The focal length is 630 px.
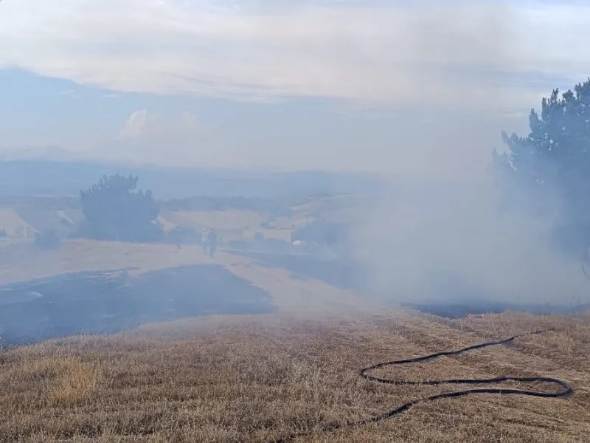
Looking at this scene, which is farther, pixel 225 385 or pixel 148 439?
pixel 225 385

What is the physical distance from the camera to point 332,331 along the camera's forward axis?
1320 cm

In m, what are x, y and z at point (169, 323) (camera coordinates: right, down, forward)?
(-3.42, 2.80, 17.31)

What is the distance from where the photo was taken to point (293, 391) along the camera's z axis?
7809 mm

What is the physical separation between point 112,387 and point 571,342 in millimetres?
8149

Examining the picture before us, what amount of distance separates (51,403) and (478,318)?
433 inches

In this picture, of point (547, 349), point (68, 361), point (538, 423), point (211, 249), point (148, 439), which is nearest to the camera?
point (148, 439)

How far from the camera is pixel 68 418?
6609mm

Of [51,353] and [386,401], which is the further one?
[51,353]

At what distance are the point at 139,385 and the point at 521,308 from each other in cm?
1653

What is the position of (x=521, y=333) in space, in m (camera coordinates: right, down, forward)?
(4.55, 2.24, 12.67)

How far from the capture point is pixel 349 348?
11.0 m

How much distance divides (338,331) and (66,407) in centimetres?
695

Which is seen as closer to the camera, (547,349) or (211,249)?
(547,349)

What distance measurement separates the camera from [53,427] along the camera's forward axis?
6316 mm

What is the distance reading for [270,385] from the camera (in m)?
8.26

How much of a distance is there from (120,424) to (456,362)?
5777 millimetres

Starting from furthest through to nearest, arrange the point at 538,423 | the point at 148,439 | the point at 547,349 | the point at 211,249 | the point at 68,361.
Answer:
the point at 211,249, the point at 547,349, the point at 68,361, the point at 538,423, the point at 148,439

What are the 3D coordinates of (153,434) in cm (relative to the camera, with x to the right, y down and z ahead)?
(-136, 205, 608)

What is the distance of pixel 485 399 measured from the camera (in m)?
7.92

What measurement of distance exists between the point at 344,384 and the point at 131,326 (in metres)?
11.5

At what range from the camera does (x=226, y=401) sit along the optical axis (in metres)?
7.34

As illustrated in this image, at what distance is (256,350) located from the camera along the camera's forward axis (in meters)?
10.7
